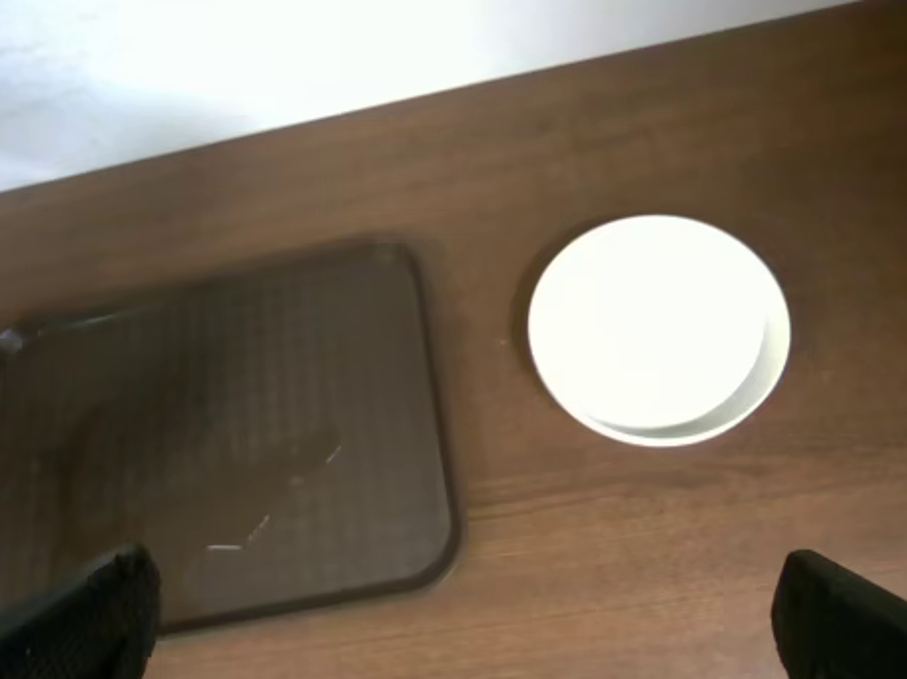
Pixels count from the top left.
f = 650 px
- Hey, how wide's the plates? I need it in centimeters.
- ~19.0 cm
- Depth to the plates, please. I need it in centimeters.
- ~50.4 cm
